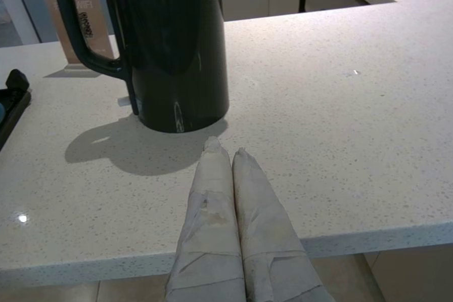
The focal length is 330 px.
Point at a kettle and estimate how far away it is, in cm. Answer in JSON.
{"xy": [176, 60], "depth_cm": 38.2}
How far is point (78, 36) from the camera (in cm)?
39.3
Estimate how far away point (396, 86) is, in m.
0.480
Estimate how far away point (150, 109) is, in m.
0.433
